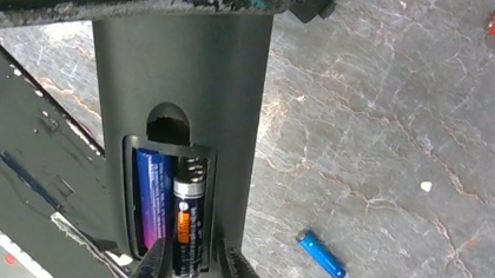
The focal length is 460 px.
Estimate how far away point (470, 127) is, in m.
0.269
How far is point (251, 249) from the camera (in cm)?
33.5
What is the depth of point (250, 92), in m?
0.121
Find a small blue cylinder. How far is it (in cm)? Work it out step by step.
Location: (309, 242)
Edge pixels: (300, 233), (343, 276)
Span in pixels = √((343 − 300)² + (276 − 233)²) = 61 px
Actual span ≈ 4.3 cm
Distance = focal length × actual span / span in pixels = 460 × 4.3 / 61 = 32.4 cm
